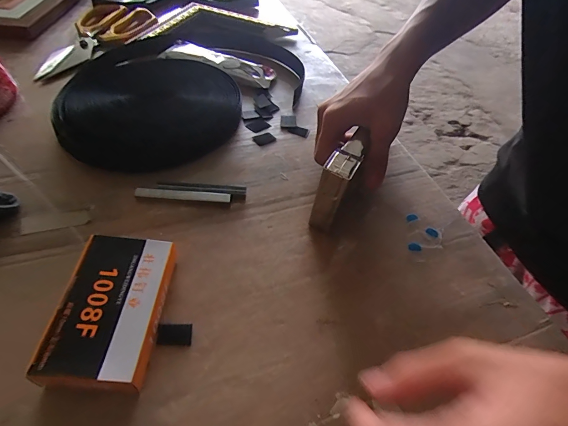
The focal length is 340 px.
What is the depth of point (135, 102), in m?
0.402
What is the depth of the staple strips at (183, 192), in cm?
33.7
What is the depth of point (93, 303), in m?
0.229
